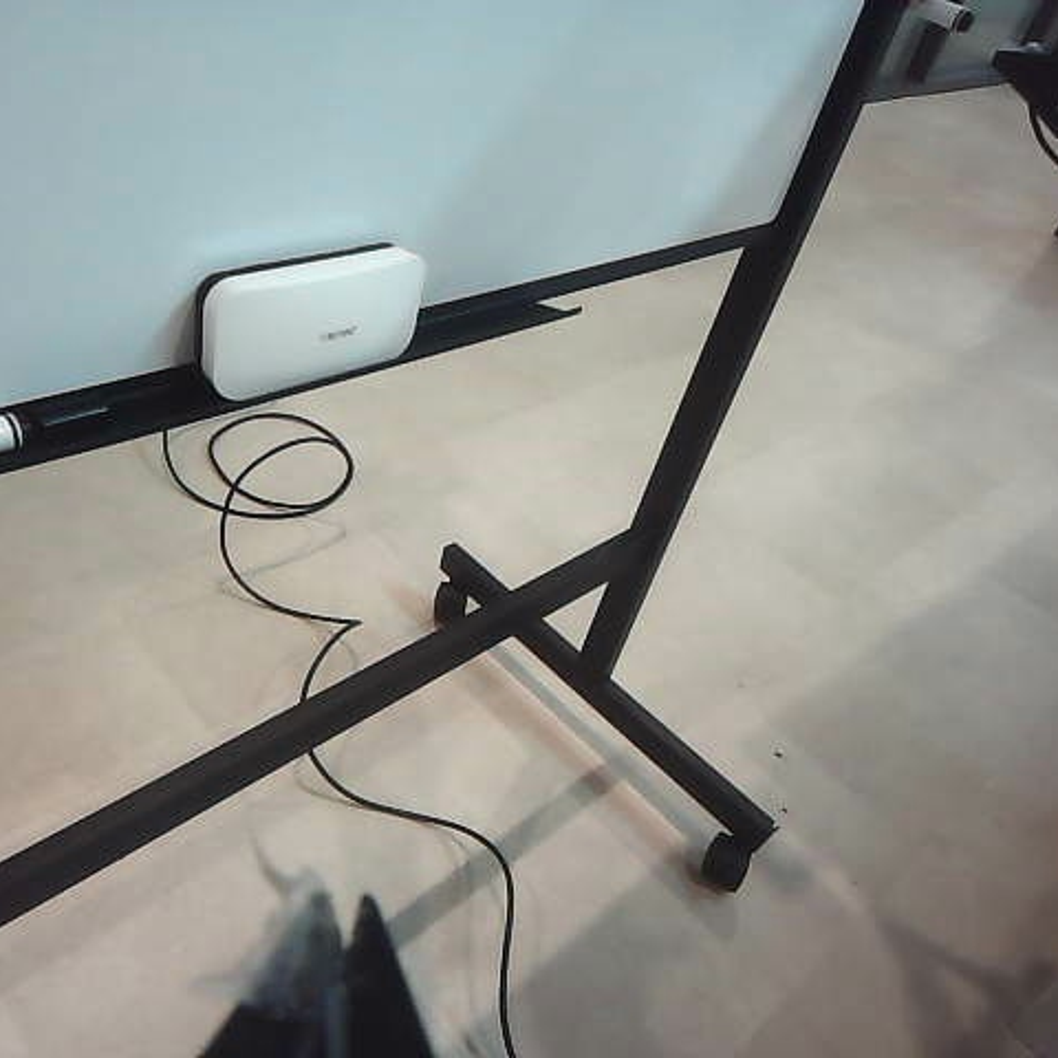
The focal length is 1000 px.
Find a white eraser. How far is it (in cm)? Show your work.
Location: (311, 320)
Edges: (302, 257), (324, 379)
Span in pixels = sqrt((324 - 302)^2 + (379 - 257)^2) = 124 px
Real span ≈ 6.2 cm
Distance from the camera = focal length * real span / span in pixels = 1000 * 6.2 / 124 = 50.0 cm
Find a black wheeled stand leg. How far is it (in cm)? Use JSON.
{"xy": [594, 686], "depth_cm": 119.4}
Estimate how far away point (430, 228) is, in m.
0.557
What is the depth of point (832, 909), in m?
1.119
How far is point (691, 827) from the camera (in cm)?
117.5
